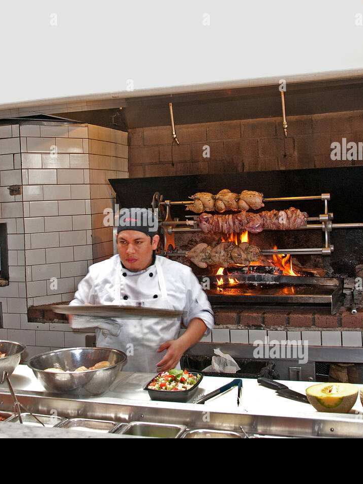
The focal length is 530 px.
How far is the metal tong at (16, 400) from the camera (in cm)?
197.4
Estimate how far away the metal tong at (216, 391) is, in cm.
216.5
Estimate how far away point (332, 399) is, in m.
1.920
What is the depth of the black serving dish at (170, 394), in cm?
207.3
